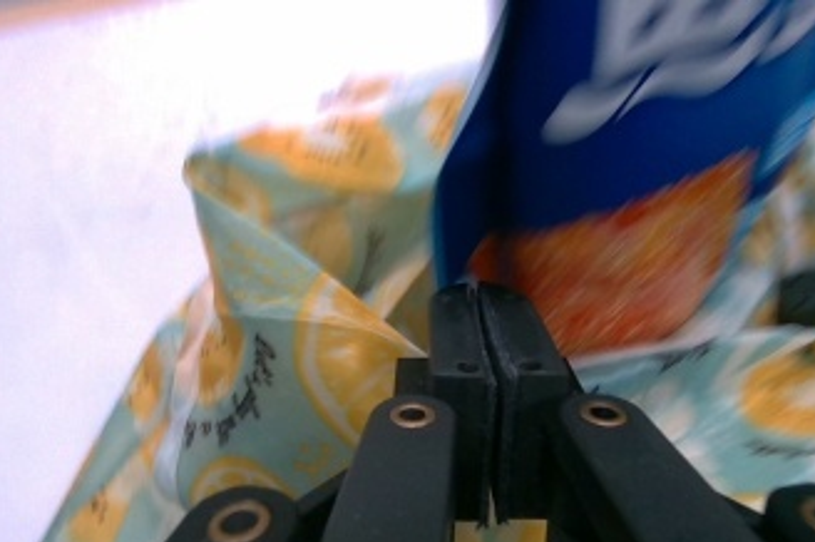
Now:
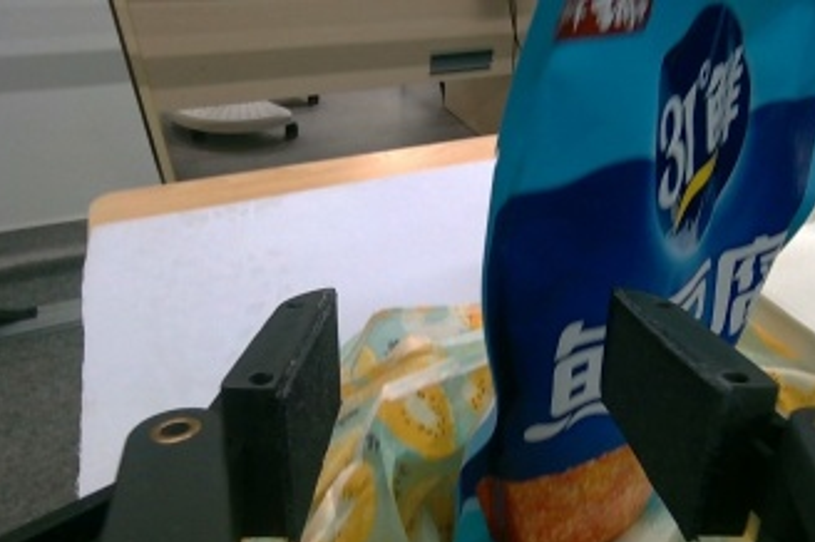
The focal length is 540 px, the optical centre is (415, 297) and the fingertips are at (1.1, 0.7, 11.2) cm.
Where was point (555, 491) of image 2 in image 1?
[598, 250]
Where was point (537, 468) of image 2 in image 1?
[576, 201]
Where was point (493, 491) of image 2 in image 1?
[498, 258]
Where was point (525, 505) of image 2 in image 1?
[549, 281]
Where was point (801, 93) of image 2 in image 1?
out of view
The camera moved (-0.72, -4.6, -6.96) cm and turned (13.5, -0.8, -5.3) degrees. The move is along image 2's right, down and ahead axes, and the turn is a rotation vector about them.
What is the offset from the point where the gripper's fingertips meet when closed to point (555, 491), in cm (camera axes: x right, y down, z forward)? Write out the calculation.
Same point in image 1: (598, 250)
Lens distortion: small
Corrected for the turn = (598, 250) rotated by (-13.5, 0.8, 5.3) degrees = (606, 396)
Disparity in y = 396 − 491 = -95 px
Pixels from centre = 396 − 297 = 99 px
Depth = (focal length × move down − pixels from centre × move ahead) / disparity = (540 × (-4.6) − 99 × (-6.96)) / (-95) = (-2484 − (-689.04)) / (-95) = -1794.96 / (-95) = 18.9 cm
Right of the camera = (x − centre x) × depth / focal length = (555 − 415) × 18.9 / 540 = 4.9 cm
Down from the camera = (y − centre y) × depth / focal length = (491 − 297) × 18.9 / 540 = 6.8 cm
From the fingertips = (right, down, depth) − fingertips = (4.9, 6.8, 18.9) − (1.1, 0.7, 11.2) = (3.8, 6.1, 7.7) cm
If I closed now, would that point be between the fingertips? no
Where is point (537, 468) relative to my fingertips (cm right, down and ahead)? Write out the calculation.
Same point in image 1: (576, 201)
Lens distortion: small
Corrected for the turn = (576, 201) rotated by (-13.5, 0.8, 5.3) degrees = (585, 344)
Disparity in y = 344 − 468 = -124 px
Pixels from centre = 344 − 297 = 47 px
Depth = (focal length × move down − pixels from centre × move ahead) / disparity = (540 × (-4.6) − 47 × (-6.96)) / (-124) = (-2484 − (-327.12)) / (-124) = -2156.88 / (-124) = 17.4 cm
Right of the camera = (x − centre x) × depth / focal length = (537 − 415) × 17.4 / 540 = 3.9 cm
Down from the camera = (y − centre y) × depth / focal length = (468 − 297) × 17.4 / 540 = 5.5 cm
From the fingertips = (right, down, depth) − fingertips = (3.9, 5.5, 17.4) − (1.1, 0.7, 11.2) = (2.8, 4.8, 6.2) cm
If I closed now, would that point be between the fingertips? no
